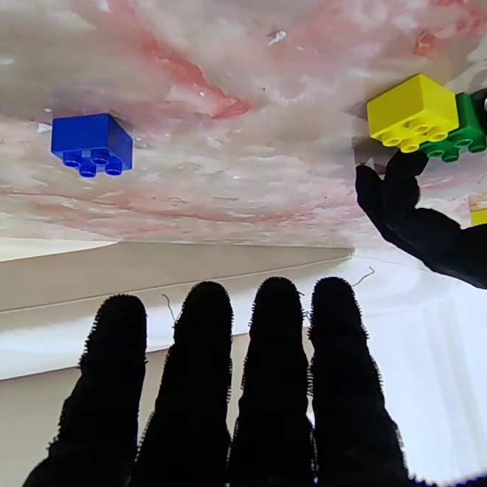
> After turning this image a quarter turn clockwise, is the blue brick at pixel (93, 144) above or below the yellow brick at pixel (414, 111)?
Above.
> A curtain drawn across the picture starting from the left side would cover which first, the yellow brick at pixel (414, 111) or the blue brick at pixel (93, 144)?
The blue brick.
